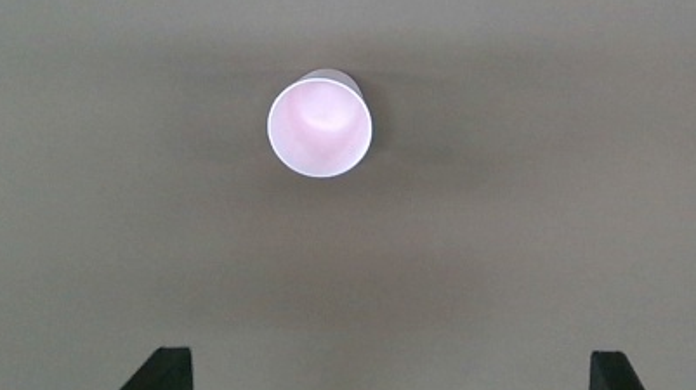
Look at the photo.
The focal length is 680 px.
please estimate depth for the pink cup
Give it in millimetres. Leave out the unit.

565

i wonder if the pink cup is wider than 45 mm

Yes

